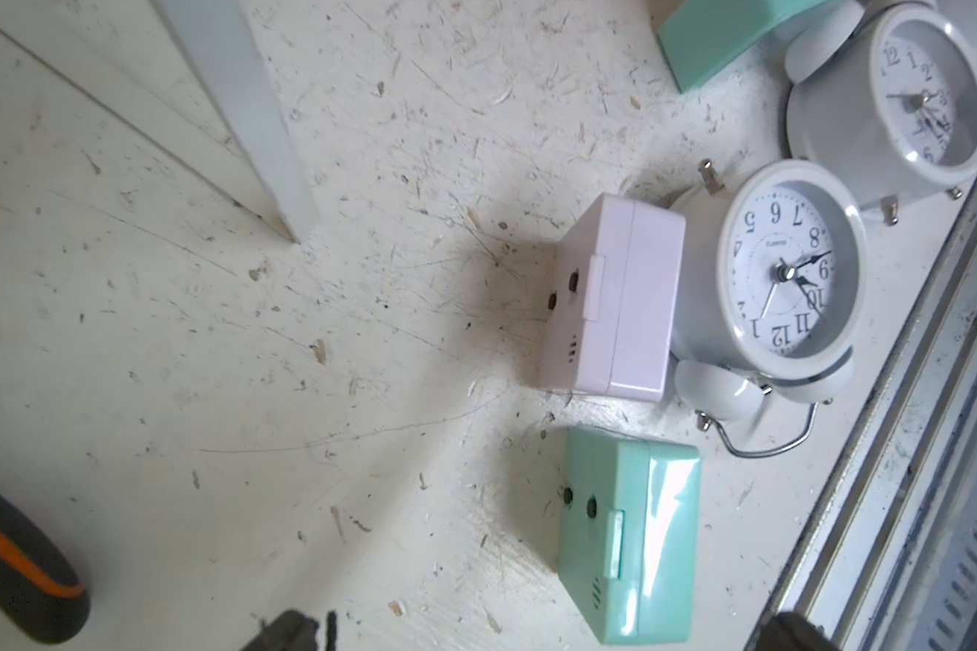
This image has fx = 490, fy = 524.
Operator: Estimate the left/right move needed to align the gripper with the green case located at 634,480. [cm]
Robot: 2.9 cm to the right
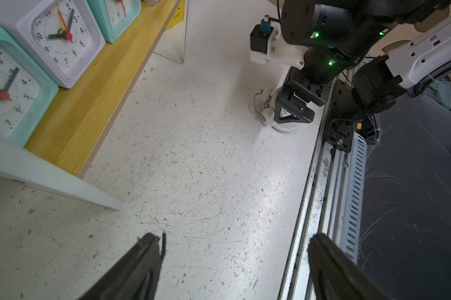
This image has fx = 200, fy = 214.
Operator: Estimate the left/right move needed to align the gripper with the teal clock located at 5,90. [cm]
Robot: 15.4 cm to the left
